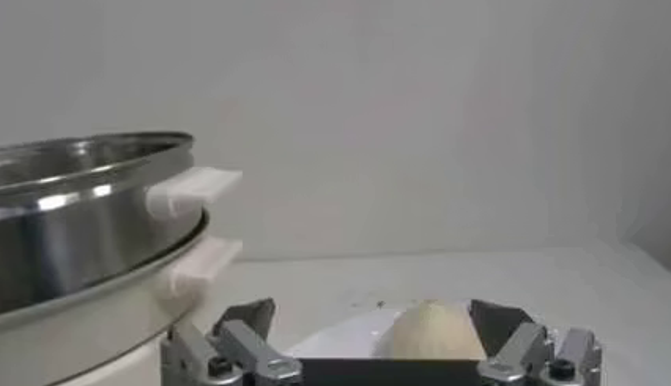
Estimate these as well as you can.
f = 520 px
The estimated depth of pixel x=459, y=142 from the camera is 682 millimeters.
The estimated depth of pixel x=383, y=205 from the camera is 718 millimeters.
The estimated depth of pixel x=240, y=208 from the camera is 746 millimeters.
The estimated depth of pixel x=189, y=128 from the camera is 723 millimeters.
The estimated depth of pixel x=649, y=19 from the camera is 611 millimeters.
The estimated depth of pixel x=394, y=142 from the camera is 693 millimeters.
